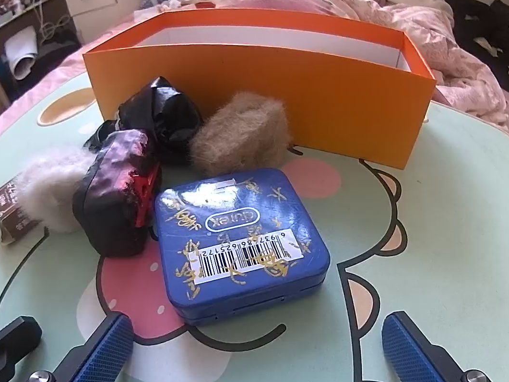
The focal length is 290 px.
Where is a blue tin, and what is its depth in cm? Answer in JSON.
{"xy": [240, 244], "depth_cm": 11.8}
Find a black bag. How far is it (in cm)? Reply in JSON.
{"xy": [112, 201], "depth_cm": 12.8}
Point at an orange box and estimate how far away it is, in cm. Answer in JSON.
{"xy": [355, 86], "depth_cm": 14.8}
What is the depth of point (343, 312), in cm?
12.4
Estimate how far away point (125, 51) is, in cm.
16.8
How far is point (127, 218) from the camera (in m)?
0.133
